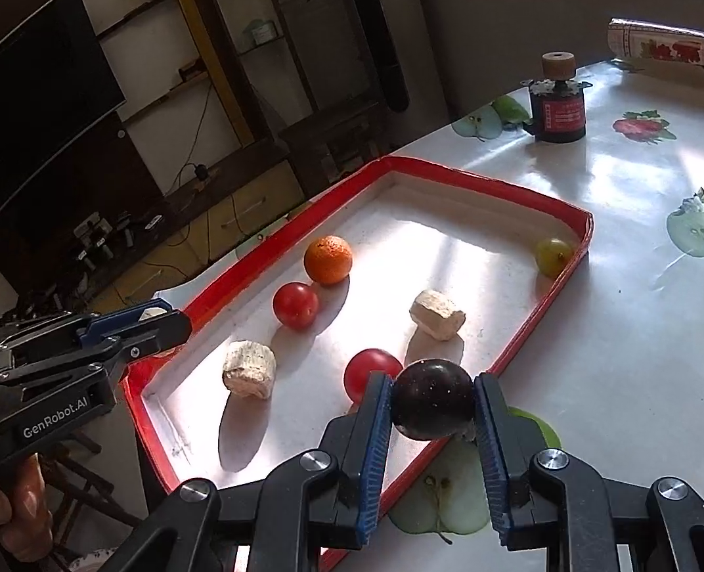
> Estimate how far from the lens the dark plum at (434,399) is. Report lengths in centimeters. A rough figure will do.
About 11 centimeters.
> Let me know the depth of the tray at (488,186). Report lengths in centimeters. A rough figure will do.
About 29 centimeters.
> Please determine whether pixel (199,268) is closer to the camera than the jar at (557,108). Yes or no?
No.
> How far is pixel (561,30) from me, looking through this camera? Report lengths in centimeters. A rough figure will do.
About 120 centimeters.
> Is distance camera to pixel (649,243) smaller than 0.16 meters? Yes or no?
No.
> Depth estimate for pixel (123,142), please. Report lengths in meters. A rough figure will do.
About 1.70 meters.
